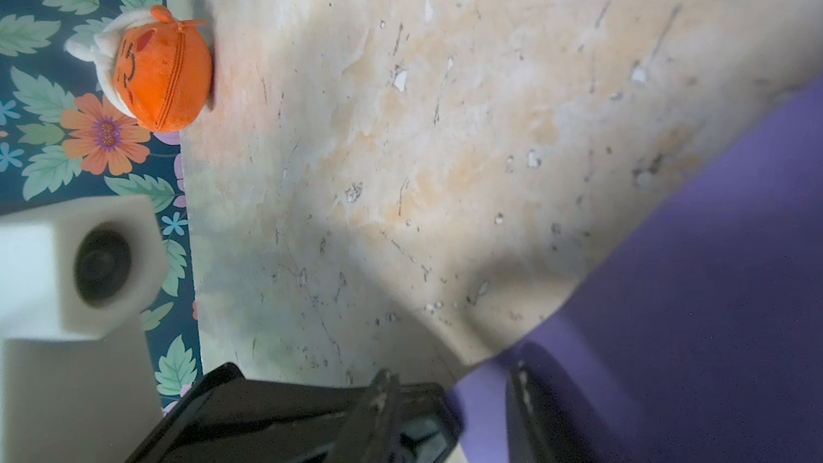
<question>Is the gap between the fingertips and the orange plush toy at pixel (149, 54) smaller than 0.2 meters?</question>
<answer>No</answer>
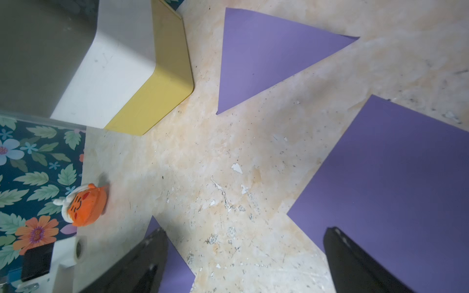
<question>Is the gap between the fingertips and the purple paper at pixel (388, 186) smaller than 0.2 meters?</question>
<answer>Yes</answer>
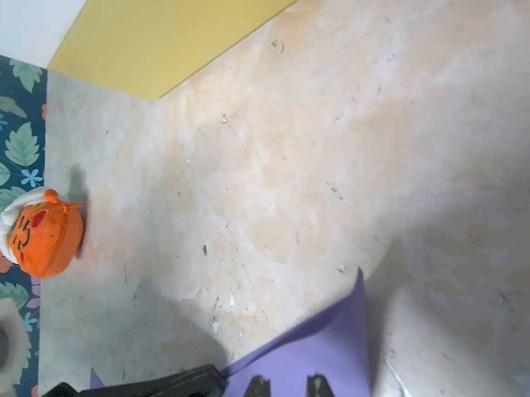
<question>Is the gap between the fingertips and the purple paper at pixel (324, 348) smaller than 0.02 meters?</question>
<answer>No</answer>
